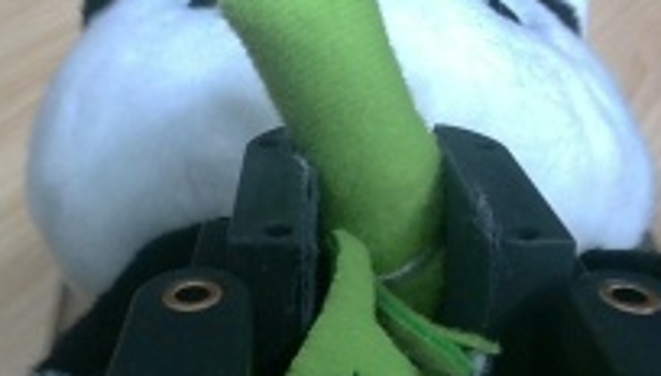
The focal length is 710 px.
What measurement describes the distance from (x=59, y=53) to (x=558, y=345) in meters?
0.38

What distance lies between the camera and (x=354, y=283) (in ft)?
0.28

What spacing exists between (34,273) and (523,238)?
288 millimetres

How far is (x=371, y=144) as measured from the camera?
0.288 feet

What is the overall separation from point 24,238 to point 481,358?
0.969 feet

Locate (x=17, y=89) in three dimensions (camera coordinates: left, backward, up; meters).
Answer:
(0.173, -0.379, 0.054)

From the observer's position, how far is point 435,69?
0.359 ft

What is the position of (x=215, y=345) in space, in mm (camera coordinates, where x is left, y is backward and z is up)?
(11, -65, -14)

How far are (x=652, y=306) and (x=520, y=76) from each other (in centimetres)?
5.2

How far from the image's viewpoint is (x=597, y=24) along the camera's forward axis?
1.500ft

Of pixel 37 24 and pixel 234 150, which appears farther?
pixel 37 24

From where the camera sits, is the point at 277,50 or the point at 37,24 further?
the point at 37,24

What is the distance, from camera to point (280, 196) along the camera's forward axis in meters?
0.09

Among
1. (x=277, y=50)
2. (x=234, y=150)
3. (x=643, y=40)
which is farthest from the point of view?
(x=643, y=40)

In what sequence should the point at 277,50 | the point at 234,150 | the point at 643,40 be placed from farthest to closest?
the point at 643,40
the point at 234,150
the point at 277,50

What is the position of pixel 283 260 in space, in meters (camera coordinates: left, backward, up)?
(0.005, -0.077, -0.008)

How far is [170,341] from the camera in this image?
6.5cm

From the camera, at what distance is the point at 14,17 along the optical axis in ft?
1.34

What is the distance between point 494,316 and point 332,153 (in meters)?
0.03

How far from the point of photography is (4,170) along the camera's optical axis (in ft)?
1.15

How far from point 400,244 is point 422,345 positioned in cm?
1.5

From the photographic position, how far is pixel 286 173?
90mm
